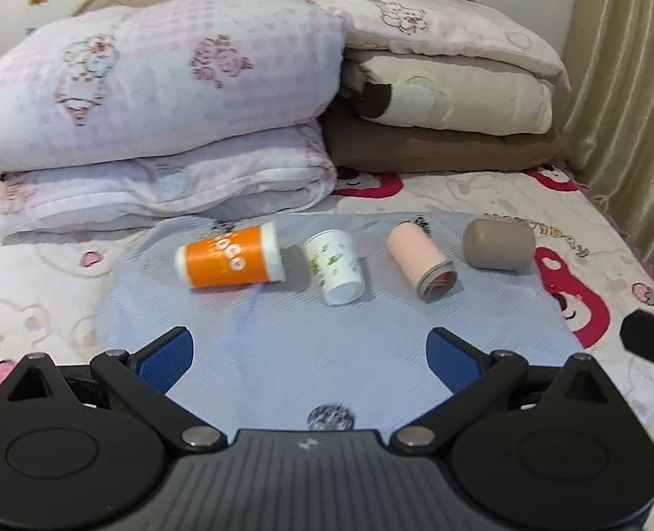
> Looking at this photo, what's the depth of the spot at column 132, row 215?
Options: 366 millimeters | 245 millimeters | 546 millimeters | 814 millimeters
546 millimeters
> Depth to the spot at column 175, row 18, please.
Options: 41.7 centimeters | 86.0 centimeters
41.7 centimeters
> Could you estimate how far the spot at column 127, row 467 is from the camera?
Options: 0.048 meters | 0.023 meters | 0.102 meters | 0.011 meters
0.048 meters
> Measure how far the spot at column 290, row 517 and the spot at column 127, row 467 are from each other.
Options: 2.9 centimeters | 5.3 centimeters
2.9 centimeters
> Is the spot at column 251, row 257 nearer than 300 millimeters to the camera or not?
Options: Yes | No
No
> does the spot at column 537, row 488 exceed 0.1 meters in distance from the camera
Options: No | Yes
No
